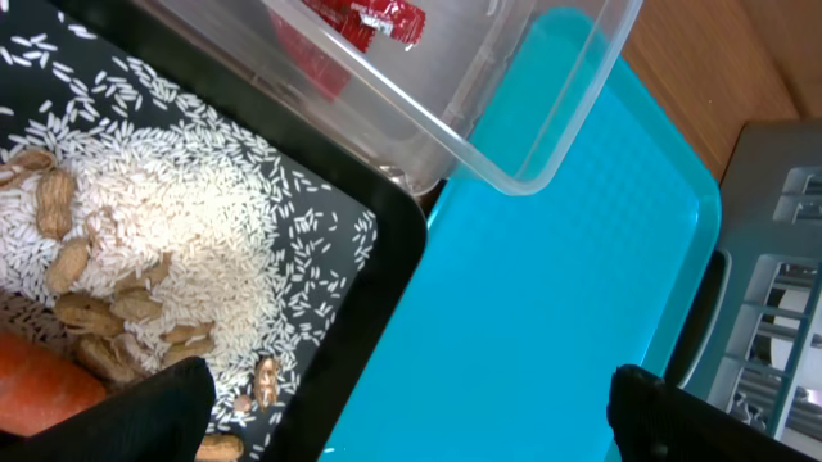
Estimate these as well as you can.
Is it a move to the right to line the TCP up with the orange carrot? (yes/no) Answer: no
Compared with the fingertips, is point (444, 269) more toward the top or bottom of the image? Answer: top
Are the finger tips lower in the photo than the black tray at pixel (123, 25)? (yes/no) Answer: yes
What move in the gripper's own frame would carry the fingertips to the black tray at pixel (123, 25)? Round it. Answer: left 0.12 metres / up 0.07 metres / forward 0.12 metres
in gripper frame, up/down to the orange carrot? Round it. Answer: down 0.05 metres
